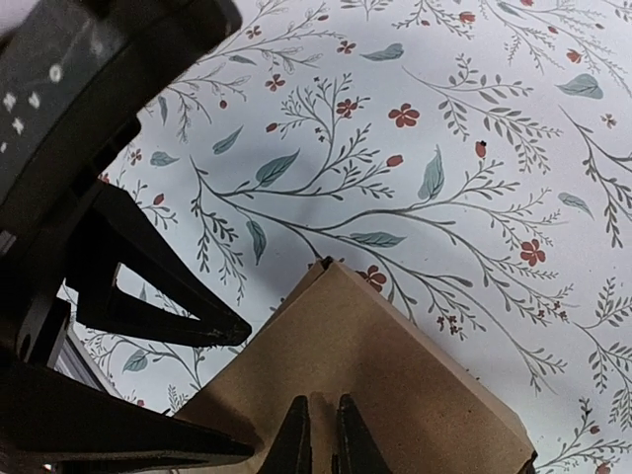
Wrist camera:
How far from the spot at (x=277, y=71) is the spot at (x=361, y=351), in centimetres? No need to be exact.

~19 cm

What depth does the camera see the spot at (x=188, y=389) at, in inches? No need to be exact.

~8 in

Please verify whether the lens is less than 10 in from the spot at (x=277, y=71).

Yes

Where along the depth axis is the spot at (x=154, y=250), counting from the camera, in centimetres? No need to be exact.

~11 cm

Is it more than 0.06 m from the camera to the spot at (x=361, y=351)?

Yes

